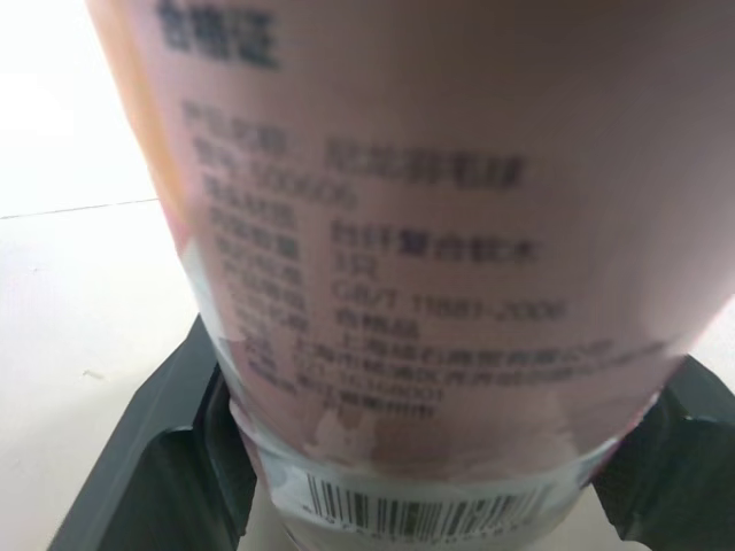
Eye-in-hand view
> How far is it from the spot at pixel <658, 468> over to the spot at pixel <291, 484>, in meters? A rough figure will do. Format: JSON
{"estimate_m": 0.05}
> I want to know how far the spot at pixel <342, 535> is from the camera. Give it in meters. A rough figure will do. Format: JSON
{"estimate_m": 0.06}
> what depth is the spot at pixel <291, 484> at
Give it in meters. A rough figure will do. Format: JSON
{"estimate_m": 0.06}
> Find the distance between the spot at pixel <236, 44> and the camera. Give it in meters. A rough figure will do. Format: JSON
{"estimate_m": 0.04}
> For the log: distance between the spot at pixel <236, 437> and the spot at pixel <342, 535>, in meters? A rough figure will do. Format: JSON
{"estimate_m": 0.02}
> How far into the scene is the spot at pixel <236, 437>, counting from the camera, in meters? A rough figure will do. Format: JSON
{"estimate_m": 0.06}
